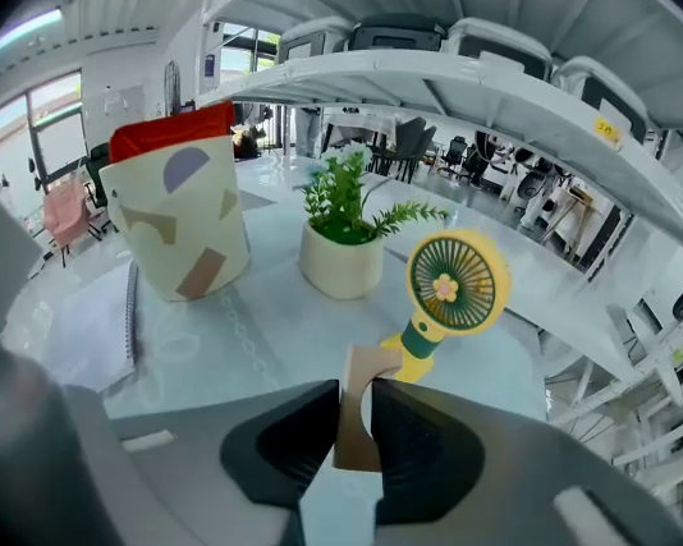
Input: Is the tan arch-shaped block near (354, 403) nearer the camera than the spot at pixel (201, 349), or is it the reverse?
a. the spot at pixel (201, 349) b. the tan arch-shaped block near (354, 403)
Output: b
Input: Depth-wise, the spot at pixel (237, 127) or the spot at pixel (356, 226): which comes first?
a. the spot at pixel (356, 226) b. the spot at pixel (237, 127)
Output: a
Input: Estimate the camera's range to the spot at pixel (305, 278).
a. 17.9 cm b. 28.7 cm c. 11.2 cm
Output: b
